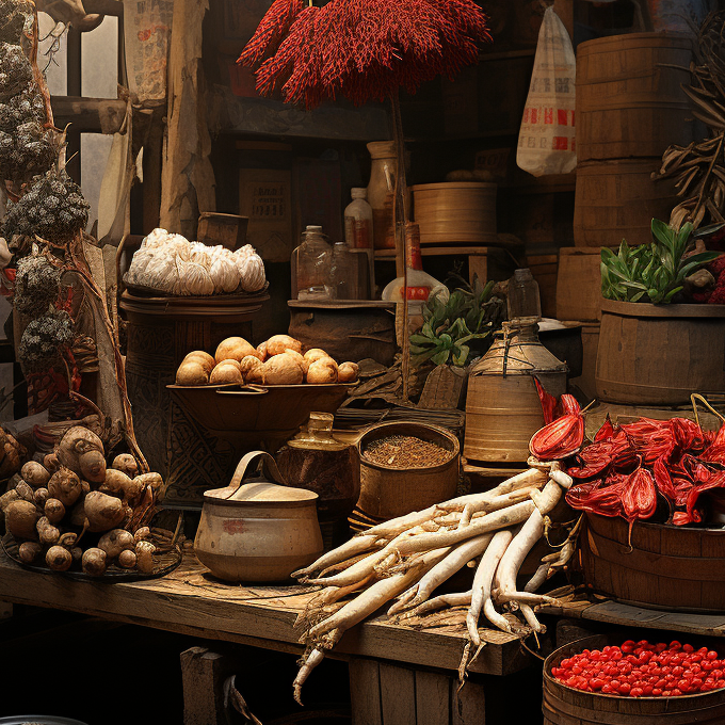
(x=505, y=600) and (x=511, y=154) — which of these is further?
(x=511, y=154)

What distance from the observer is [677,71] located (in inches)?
207

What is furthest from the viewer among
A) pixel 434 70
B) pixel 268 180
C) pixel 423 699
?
pixel 268 180

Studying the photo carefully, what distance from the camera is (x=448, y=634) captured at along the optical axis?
255 cm

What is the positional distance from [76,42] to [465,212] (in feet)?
6.79

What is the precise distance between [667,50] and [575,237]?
0.94m

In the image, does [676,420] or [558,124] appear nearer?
[676,420]

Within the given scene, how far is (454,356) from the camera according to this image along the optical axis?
493 cm

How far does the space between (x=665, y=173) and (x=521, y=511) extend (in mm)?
2656

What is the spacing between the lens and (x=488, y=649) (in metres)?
2.47

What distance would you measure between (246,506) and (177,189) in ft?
8.38

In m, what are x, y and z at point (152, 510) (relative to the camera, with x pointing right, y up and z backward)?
(-0.56, -0.39, -3.16)

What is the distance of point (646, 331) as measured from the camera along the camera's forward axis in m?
4.40

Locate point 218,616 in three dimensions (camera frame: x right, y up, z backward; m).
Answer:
(-0.35, -0.61, -2.85)

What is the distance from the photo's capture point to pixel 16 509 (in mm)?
3042

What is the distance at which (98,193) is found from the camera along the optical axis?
4950 millimetres

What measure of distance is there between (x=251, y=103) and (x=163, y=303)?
2254 millimetres

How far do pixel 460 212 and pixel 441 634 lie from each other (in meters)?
3.67

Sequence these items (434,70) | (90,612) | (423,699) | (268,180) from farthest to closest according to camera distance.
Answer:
(268,180) → (434,70) → (90,612) → (423,699)

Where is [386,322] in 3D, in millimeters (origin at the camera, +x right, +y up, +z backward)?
(105, 175, -5204)

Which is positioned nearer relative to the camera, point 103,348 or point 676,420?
point 676,420

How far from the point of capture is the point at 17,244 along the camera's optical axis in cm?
340

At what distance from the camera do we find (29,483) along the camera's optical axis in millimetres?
3094
